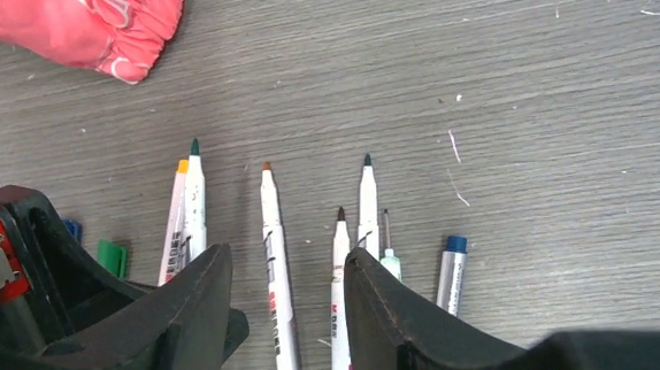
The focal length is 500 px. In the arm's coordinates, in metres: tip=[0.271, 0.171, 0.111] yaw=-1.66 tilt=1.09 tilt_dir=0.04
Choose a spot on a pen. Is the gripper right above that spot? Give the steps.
Pen: pixel (281, 303)
Going straight down, the gripper lands at: (334, 274)
Gap right in the image ~ -0.025 m
Gap up in the image ~ -0.013 m
Image right, in the arm's axes = (cos(yaw), sin(yaw)) = (cos(-1.66), sin(-1.66)) = (-0.089, -0.996)
Image up, in the arm's axes = (-sin(yaw), cos(yaw)) = (0.996, -0.089)
Move = gap right * image right + gap up * image up = -0.025 * (-0.089, -0.996) + (-0.013) * (0.996, -0.089) = (-0.011, 0.026) m
Goal = tip + move = (0.271, 0.171) + (-0.011, 0.026) = (0.260, 0.197) m
Length of the move = sqrt((-0.011)**2 + 0.026**2) = 0.028 m
Lined up (within 0.02 m)? 0.028 >= 0.02, so no
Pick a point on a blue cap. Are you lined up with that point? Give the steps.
Blue cap: pixel (453, 243)
Going straight down, the gripper lands at: (334, 274)
Gap right in the image ~ 0.056 m
Gap up in the image ~ 0.013 m
Image right, in the arm's axes = (cos(yaw), sin(yaw)) = (cos(-1.66), sin(-1.66)) = (-0.089, -0.996)
Image up, in the arm's axes = (-sin(yaw), cos(yaw)) = (0.996, -0.089)
Move = gap right * image right + gap up * image up = 0.056 * (-0.089, -0.996) + 0.013 * (0.996, -0.089) = (0.008, -0.057) m
Goal = tip + move = (0.271, 0.171) + (0.008, -0.057) = (0.279, 0.114) m
Length of the move = sqrt(0.008**2 + (-0.057)**2) = 0.058 m
Lined up (within 0.02 m)? 0.058 >= 0.02, so no
